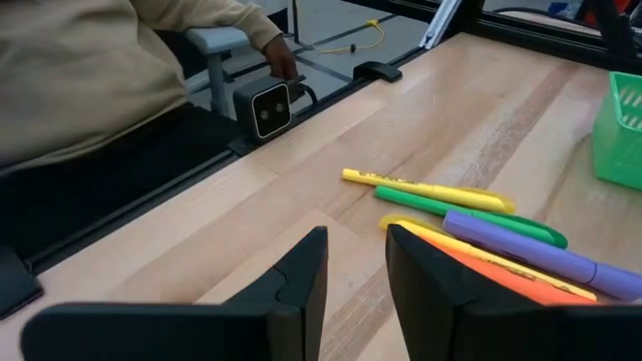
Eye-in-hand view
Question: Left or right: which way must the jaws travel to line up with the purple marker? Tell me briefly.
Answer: Aligning the TCP with the purple marker requires a shift to the right.

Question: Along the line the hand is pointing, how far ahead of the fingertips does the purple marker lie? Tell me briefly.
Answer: Looking down the gripper's axis, the fingertips are behind the purple marker by 68 millimetres.

